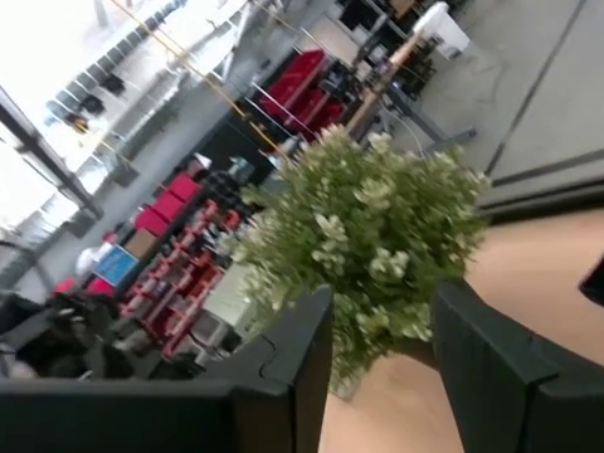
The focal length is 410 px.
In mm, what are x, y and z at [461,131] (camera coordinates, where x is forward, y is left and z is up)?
(2973, -1201, 716)

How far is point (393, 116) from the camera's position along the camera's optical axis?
3305 millimetres

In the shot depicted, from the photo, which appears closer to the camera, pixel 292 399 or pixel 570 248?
pixel 292 399

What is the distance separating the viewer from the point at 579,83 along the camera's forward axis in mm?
2095

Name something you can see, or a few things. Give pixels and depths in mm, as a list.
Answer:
- potted plant (363,239): 250 mm

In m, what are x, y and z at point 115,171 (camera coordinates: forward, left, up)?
(3.778, 1.654, 0.488)

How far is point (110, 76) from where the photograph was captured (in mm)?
3673

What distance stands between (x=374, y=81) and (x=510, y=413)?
282.7 centimetres

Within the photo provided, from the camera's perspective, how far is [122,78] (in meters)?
3.709

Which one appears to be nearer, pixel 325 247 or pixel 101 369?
pixel 325 247

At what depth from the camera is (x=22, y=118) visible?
2.467 metres

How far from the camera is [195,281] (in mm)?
2266

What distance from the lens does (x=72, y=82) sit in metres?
3.342

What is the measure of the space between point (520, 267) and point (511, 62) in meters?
3.372

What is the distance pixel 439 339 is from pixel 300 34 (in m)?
4.616

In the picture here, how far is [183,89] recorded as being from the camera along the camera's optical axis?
386.8 cm

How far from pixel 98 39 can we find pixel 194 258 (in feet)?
7.334

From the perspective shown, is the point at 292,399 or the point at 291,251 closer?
the point at 292,399
